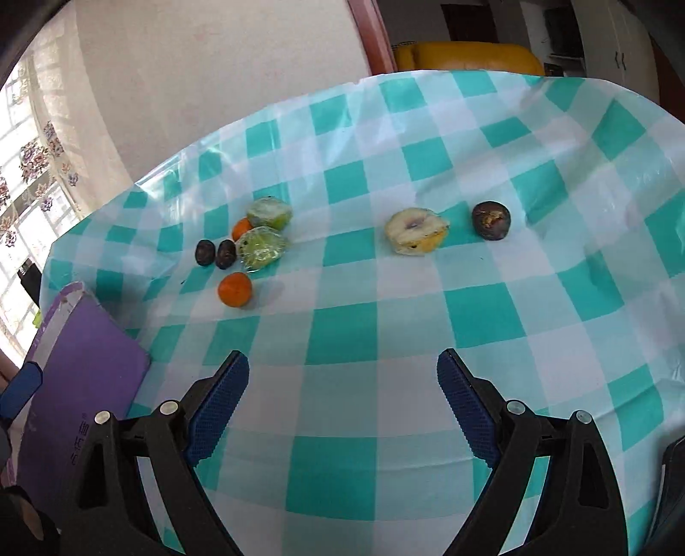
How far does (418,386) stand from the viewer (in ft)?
0.529

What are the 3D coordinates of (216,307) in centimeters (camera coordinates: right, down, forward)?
(-14.9, 2.8, 28.1)

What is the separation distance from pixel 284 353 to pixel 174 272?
310 mm

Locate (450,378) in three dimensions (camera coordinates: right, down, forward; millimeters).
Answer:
(42, 38, 95)

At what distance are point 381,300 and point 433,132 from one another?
0.801 ft

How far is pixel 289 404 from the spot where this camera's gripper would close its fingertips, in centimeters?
8.1

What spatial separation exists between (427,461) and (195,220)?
0.475 meters

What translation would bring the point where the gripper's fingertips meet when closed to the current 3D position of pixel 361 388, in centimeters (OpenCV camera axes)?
(1.1, 3.6, 4.2)

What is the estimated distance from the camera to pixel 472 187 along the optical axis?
25.3cm

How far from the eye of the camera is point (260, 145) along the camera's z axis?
35.7cm

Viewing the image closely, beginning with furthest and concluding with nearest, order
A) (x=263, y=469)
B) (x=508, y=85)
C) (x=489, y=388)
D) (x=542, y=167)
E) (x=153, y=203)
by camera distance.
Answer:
(x=153, y=203), (x=508, y=85), (x=542, y=167), (x=263, y=469), (x=489, y=388)

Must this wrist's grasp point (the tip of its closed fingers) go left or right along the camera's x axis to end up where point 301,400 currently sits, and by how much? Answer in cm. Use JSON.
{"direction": "left", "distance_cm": 3.2}

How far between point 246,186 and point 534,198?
1.276ft

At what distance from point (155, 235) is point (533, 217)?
1.938ft

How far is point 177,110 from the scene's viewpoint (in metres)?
0.654

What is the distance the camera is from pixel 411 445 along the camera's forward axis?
0.134 metres

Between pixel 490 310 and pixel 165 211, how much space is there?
553mm

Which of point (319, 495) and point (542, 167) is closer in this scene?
point (319, 495)

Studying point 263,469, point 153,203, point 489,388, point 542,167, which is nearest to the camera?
point 489,388

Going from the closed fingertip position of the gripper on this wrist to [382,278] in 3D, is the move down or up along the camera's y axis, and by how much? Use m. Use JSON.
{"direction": "up", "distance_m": 0.042}

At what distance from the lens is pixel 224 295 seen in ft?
0.808

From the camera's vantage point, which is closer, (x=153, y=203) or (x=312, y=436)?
(x=312, y=436)

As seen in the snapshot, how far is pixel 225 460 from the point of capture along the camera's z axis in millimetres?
150

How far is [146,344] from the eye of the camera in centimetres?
27.1

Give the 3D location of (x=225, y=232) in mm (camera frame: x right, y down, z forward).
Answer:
(-192, -84, 390)

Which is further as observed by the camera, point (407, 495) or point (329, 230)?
point (329, 230)

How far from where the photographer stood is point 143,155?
64.6cm
